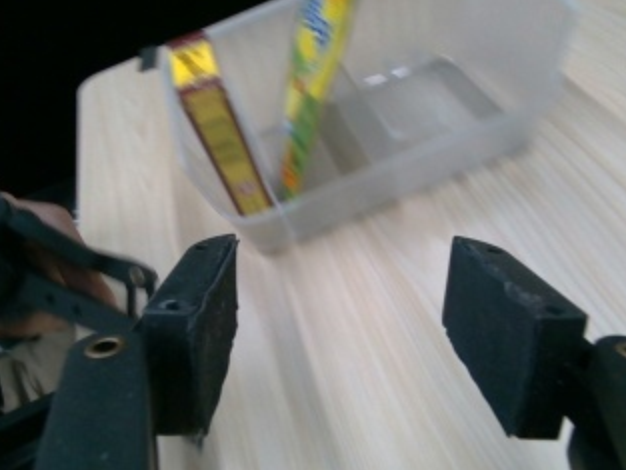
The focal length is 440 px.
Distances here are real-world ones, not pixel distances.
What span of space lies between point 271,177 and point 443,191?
0.426 feet

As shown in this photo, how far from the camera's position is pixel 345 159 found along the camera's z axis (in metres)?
0.34

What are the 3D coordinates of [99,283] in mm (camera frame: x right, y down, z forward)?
(-88, 20, 175)

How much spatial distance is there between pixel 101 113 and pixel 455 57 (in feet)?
1.15

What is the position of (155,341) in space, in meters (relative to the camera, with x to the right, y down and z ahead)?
(-0.025, 0.017, 0.068)

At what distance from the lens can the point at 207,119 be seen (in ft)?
0.72

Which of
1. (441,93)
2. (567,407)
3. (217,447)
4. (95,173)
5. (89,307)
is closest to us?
(567,407)

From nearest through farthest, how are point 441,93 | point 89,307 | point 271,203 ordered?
point 89,307 → point 271,203 → point 441,93

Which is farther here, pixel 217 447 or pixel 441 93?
pixel 441 93

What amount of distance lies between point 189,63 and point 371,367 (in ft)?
0.63

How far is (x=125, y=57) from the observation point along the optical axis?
3.074 ft

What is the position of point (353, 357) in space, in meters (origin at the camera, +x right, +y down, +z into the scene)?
(0.023, 0.070, 0.250)

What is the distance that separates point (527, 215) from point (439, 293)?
0.255 ft

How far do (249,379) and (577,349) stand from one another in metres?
0.21

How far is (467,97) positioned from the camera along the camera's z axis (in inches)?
13.67

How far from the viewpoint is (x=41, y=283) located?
0.509 ft

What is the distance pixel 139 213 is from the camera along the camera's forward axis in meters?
0.35

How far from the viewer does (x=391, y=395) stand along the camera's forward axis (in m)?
0.23

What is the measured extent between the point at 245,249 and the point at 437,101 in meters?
0.19

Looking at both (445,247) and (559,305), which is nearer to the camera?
(559,305)

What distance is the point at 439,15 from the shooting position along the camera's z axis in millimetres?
347

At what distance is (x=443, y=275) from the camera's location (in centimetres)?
26.6

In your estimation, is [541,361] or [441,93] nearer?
[541,361]
